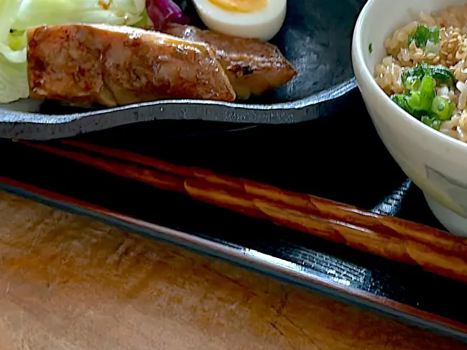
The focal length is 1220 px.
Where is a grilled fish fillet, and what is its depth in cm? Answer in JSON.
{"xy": [120, 66], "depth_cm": 44.9}
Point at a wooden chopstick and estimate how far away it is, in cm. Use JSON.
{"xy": [368, 241], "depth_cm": 40.3}
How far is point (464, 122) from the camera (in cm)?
39.2
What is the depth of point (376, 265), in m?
0.402
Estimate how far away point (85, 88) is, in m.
0.450
